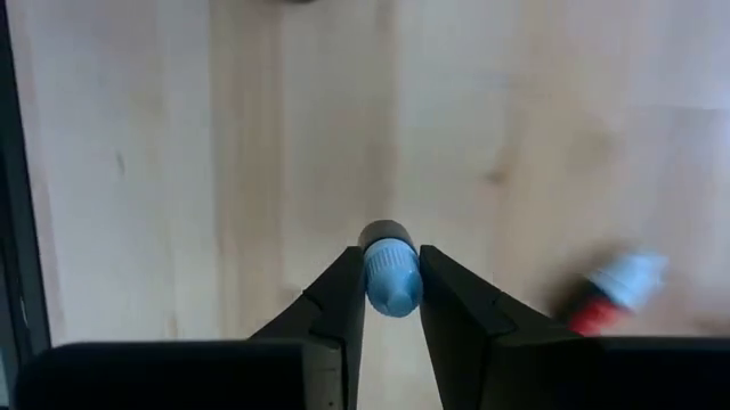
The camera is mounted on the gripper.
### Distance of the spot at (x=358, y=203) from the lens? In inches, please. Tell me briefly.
5.8 inches or so.

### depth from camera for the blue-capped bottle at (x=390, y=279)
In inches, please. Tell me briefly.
It's about 3.6 inches away.

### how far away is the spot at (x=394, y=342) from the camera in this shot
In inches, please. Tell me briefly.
Depth: 6.3 inches.

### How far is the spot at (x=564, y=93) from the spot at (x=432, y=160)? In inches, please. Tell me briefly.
2.2 inches

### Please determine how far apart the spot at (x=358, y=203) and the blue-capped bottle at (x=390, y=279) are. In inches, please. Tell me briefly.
My estimate is 2.4 inches.

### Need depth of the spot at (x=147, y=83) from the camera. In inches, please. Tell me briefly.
Estimated at 5.4 inches.

